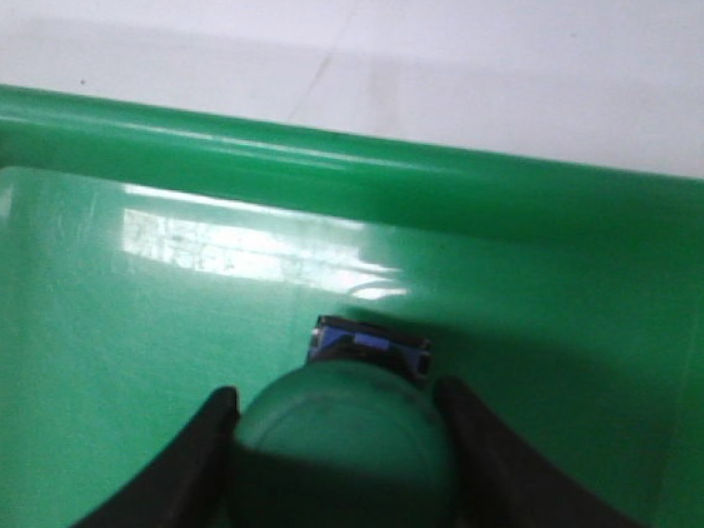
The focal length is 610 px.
Prompt: Compute the depth of the green tray @ (124, 353) in camera coordinates. Answer in mm. Just the number.
Response: 191

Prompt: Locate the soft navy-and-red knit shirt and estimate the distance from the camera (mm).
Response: not in view

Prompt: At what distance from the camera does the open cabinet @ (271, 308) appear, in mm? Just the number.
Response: no open cabinet in view

